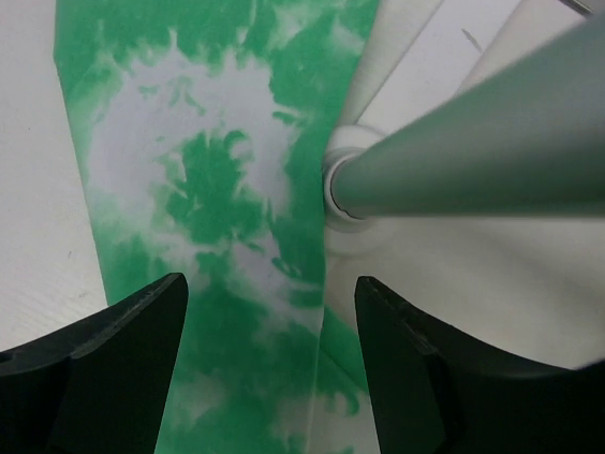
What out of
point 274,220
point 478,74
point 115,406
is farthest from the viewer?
point 478,74

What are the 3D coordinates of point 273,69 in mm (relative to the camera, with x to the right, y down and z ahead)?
(-14, -75, 200)

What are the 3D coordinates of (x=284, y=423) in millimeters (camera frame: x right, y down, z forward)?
(-8, 91, 191)

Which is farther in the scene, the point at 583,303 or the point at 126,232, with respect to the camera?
the point at 583,303

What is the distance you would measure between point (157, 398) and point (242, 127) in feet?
0.42

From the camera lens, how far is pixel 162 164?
0.20 m

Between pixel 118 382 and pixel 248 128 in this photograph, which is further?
pixel 248 128

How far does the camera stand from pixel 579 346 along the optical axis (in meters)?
0.22

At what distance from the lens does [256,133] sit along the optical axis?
0.20 meters

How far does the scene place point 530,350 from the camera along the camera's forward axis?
21.9 cm

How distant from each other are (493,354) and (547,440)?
0.03 metres

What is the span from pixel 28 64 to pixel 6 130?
0.107ft

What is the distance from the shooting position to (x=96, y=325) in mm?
93

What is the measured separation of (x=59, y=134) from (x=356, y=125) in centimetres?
14.1

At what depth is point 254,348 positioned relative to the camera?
7.39 inches

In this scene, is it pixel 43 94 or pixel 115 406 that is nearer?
pixel 115 406

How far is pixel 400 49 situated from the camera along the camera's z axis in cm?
19.9

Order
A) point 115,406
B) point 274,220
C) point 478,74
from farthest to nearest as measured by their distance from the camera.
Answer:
point 478,74, point 274,220, point 115,406

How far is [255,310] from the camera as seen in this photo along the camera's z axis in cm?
18.7

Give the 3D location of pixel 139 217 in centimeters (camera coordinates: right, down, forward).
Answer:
(-7.8, -0.5, 19.7)

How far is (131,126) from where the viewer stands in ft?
0.65

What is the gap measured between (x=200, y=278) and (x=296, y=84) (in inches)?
3.97

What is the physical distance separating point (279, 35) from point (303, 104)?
0.116ft
